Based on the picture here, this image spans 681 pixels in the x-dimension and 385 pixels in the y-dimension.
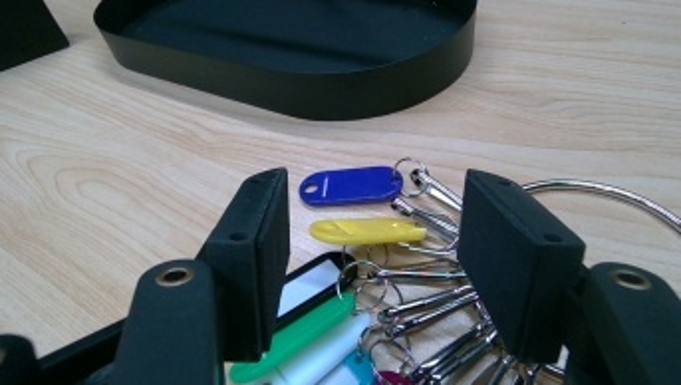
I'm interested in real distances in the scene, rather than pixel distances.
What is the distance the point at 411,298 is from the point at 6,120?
0.297 m

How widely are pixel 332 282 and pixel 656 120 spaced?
0.564 ft

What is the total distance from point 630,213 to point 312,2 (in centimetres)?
27.3

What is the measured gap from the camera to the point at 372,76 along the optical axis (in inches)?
8.42

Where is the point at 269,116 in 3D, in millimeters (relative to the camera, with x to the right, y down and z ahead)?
(-41, -44, 248)

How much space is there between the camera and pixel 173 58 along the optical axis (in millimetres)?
268

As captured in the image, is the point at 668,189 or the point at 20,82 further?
the point at 20,82

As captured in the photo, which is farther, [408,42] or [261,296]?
[408,42]

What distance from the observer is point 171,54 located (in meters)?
0.268

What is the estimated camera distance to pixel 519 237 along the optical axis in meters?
0.077

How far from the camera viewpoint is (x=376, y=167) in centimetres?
19.8

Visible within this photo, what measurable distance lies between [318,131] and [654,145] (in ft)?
0.517

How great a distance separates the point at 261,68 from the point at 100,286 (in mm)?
131

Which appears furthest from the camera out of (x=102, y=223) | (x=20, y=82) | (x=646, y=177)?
(x=20, y=82)

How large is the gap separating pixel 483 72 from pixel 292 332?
18.4 centimetres

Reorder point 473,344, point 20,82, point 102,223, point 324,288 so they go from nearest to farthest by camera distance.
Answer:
point 473,344 < point 324,288 < point 102,223 < point 20,82

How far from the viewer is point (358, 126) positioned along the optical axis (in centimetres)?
23.0

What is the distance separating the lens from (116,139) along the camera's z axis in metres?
0.254

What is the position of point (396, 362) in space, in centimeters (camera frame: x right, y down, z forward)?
(1.8, 5.4, 13.7)

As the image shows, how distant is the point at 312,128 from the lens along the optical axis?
0.768 feet

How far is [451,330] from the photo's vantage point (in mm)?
144

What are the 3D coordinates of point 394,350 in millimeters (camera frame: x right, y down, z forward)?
(17, 51, 140)

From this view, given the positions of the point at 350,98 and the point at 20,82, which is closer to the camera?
the point at 350,98
